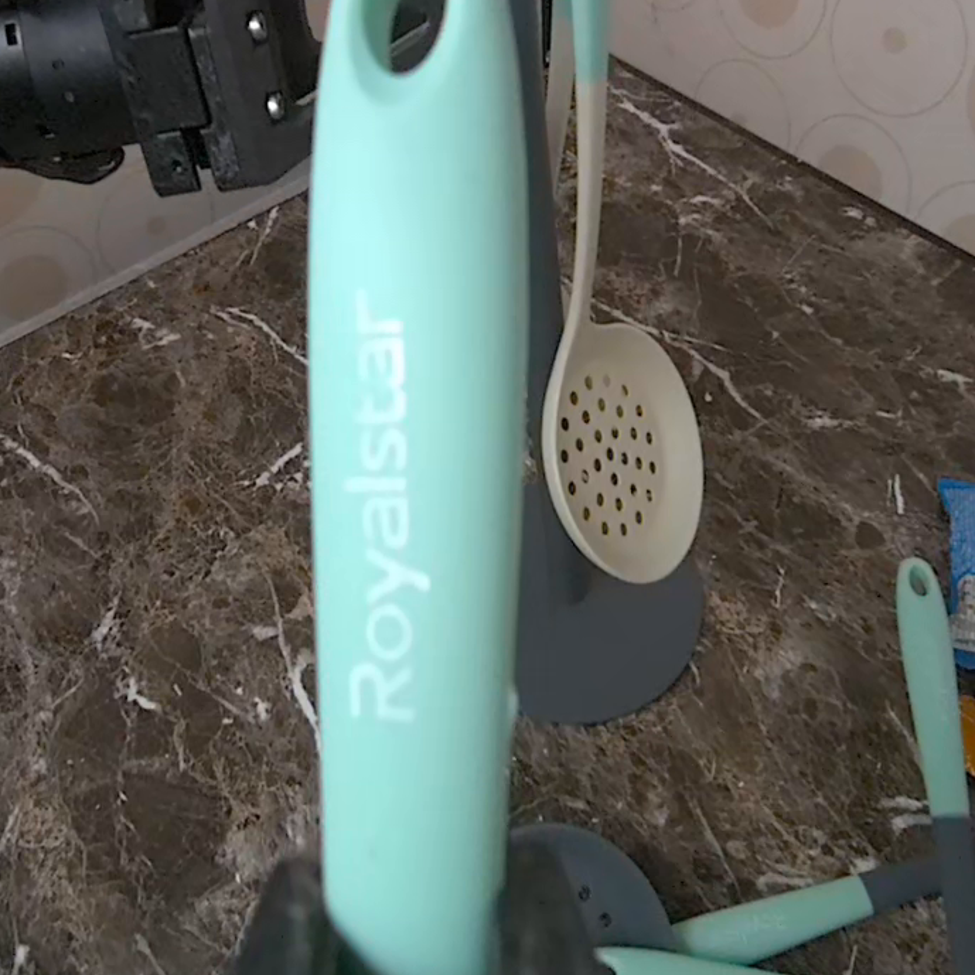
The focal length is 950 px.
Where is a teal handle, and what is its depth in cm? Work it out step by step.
Location: (415, 221)
Edges: (313, 541), (518, 541)
Apparent size = 518 - 313 = 205 px
Physical size ≈ 1.9 cm
Distance from the camera = focal length * physical size / apparent size = 950 * 1.9 / 205 = 8.8 cm
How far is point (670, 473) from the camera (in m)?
0.427
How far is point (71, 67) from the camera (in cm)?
28.6
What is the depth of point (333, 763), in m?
0.087
